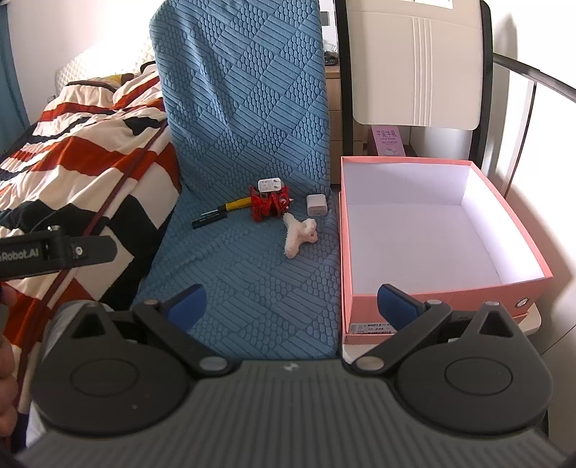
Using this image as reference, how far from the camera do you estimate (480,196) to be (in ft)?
1.50

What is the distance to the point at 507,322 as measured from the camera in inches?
2.39

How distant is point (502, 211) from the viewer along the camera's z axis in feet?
1.24

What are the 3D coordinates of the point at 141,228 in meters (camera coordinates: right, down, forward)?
(-0.316, 0.017, 0.490)

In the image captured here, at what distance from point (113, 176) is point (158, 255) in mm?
194

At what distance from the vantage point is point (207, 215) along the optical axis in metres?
0.62

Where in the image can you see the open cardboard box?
[446, 289]

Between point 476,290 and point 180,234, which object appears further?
point 180,234

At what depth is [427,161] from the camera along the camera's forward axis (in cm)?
51.1

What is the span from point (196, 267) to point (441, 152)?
103.5 cm

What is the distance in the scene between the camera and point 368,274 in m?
0.44

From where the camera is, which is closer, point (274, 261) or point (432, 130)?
point (274, 261)

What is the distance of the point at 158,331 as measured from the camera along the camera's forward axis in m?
0.07

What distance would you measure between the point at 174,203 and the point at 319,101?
40.4 cm

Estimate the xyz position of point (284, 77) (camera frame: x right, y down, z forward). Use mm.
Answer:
(-16, -280, 467)

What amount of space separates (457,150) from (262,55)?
2.512ft

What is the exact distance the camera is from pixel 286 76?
1.529 feet

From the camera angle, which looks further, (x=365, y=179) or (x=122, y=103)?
(x=122, y=103)
